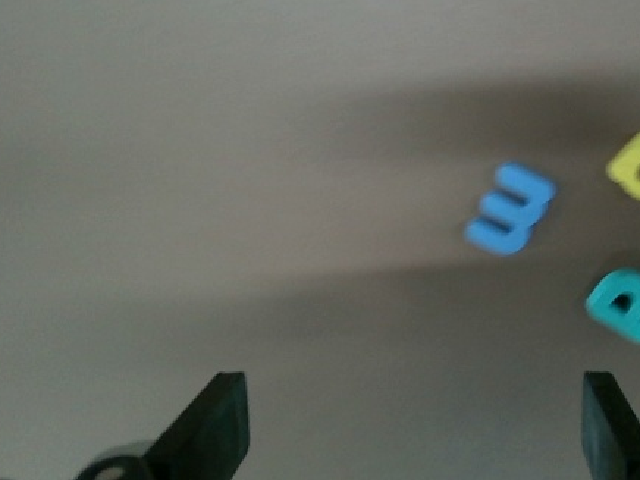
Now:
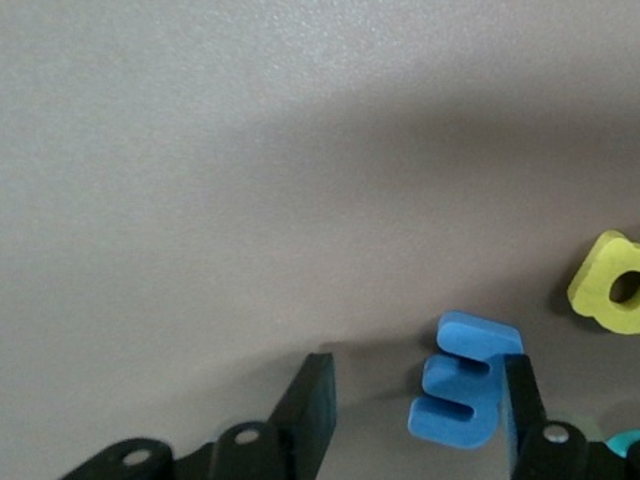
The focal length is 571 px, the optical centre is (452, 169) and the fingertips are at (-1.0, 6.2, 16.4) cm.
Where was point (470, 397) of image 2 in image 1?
[511, 221]
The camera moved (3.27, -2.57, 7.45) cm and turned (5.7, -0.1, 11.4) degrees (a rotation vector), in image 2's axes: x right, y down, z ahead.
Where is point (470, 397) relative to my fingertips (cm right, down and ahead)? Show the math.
Same point in image 1: (511, 221)
Lens distortion: small
With the camera's turn undone = (511, 221) rotated by (-5.7, 0.1, -11.4) degrees = (528, 266)
Disparity in y = 266 - 397 = -131 px
Pixels from centre = 266 - 169 = 97 px
Depth = (focal length * move down - pixels from centre * move ahead) / disparity = (571 * (-2.57) - 97 * 7.45) / (-131) = (-1467.47 - 722.65) / (-131) = -2190.12 / (-131) = 16.7 cm
Right of the camera = (x - centre x) * depth / focal length = (470 - 452) * 16.7 / 571 = 0.5 cm
Down from the camera = (y - centre y) * depth / focal length = (397 - 169) * 16.7 / 571 = 6.7 cm
Offset = (right, down, depth) - fingertips = (0.5, 6.7, 16.7) - (-1.0, 6.2, 16.4) = (1.5, 0.5, 0.3) cm
Between the fingers? yes
